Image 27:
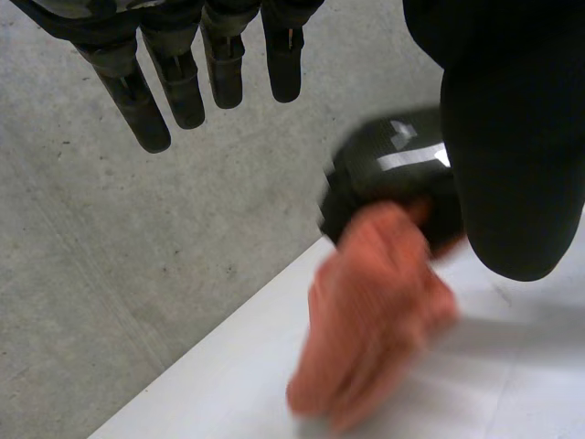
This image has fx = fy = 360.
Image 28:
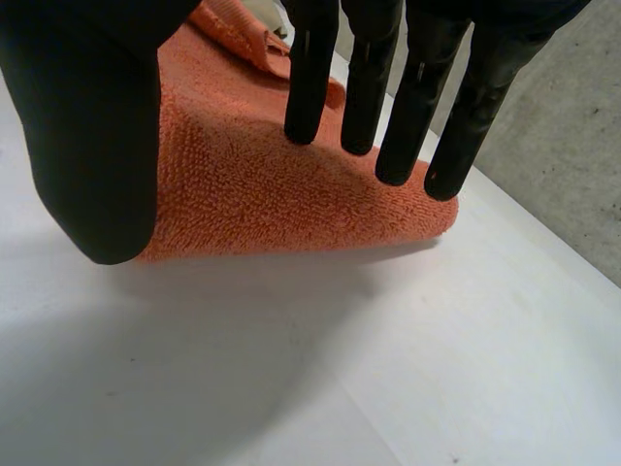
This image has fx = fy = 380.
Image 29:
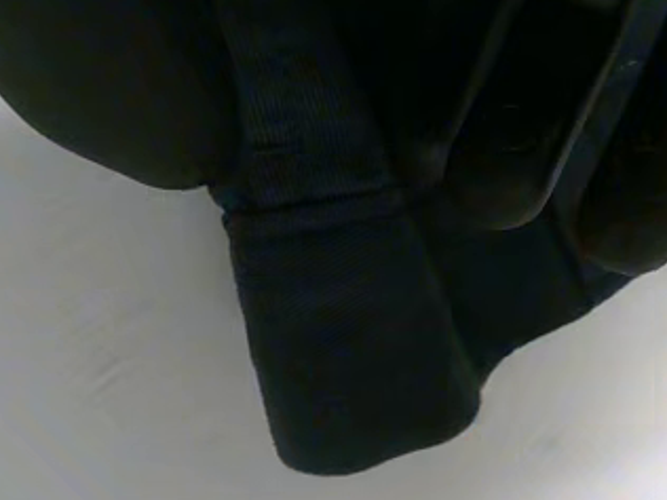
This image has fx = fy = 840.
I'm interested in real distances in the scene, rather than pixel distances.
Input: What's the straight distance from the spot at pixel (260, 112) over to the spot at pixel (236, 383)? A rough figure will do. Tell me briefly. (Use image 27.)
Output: Close to 61 cm.
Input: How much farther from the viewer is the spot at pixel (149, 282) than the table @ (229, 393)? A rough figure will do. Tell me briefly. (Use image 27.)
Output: By about 19 cm.
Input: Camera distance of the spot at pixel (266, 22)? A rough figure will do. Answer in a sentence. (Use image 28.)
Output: The camera is 43 cm from the spot at pixel (266, 22).
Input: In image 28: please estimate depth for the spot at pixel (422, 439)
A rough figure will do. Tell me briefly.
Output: Approximately 13 cm.
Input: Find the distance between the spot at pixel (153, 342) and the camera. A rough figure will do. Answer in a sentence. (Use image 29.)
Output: It's 15 cm away.
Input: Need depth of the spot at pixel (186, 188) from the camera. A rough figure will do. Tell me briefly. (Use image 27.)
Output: Roughly 72 cm.
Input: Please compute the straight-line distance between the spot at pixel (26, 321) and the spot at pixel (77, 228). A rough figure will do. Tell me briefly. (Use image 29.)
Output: Just about 2 cm.
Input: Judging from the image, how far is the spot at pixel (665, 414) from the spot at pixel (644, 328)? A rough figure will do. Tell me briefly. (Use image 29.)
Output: 2 cm
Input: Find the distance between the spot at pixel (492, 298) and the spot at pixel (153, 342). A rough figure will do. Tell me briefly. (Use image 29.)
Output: Straight line: 6 cm.
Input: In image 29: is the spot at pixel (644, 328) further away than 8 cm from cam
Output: Yes.
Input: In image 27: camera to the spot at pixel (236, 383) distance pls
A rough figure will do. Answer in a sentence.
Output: Its depth is about 48 cm.
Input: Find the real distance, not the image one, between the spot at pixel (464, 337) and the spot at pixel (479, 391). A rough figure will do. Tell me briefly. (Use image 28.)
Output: Close to 3 cm.
